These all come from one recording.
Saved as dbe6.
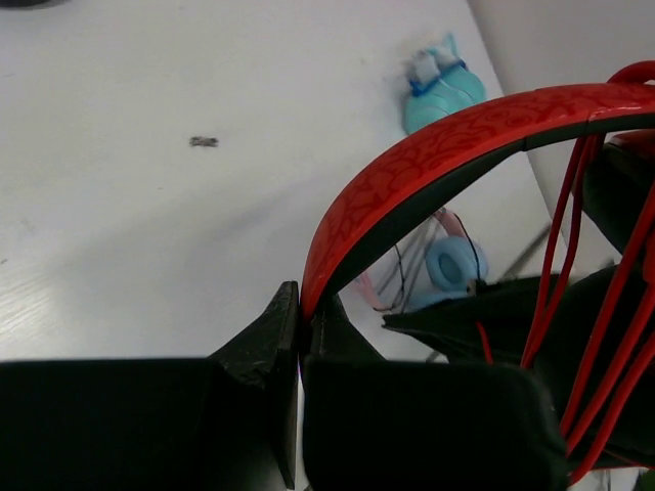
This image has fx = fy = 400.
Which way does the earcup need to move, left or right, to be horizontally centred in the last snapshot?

Left

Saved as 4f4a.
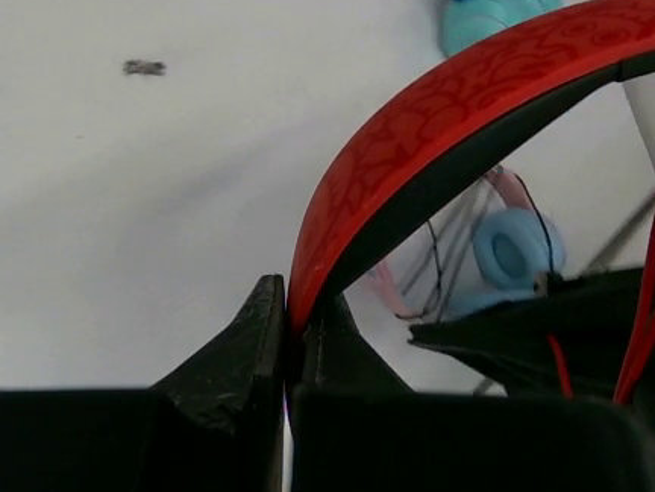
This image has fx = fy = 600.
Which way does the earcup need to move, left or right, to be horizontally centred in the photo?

Left

